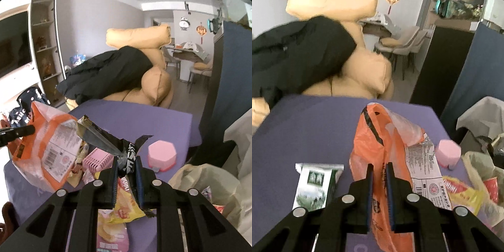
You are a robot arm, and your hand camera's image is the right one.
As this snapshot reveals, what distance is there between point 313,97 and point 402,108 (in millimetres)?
295

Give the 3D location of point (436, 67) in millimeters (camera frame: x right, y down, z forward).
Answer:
(304, -310, 741)

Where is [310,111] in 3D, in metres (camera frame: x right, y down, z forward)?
(-0.191, -0.043, 0.414)

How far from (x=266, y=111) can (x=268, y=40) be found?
0.358 m

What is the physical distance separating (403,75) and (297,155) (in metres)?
2.441

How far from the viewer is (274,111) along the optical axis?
0.386 meters

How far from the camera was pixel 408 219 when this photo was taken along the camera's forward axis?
6.4 cm

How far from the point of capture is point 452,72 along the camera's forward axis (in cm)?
56.7

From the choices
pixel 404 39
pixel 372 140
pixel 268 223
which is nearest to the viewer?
pixel 372 140

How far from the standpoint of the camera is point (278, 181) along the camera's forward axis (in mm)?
230

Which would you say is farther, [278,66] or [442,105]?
[442,105]

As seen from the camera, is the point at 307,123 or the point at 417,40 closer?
the point at 307,123

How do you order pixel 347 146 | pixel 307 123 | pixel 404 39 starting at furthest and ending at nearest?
pixel 404 39, pixel 307 123, pixel 347 146

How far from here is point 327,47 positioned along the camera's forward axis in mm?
589

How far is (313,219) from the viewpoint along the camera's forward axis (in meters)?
0.064

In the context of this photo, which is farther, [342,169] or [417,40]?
[417,40]

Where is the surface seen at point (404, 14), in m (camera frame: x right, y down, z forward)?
(0.697, -2.981, 3.375)

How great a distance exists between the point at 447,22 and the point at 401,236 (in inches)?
34.54

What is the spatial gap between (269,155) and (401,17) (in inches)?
174.25

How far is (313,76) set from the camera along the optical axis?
547 millimetres

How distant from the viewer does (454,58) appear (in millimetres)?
554

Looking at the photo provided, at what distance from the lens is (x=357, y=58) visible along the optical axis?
2.171 ft

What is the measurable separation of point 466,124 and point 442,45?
41.0cm
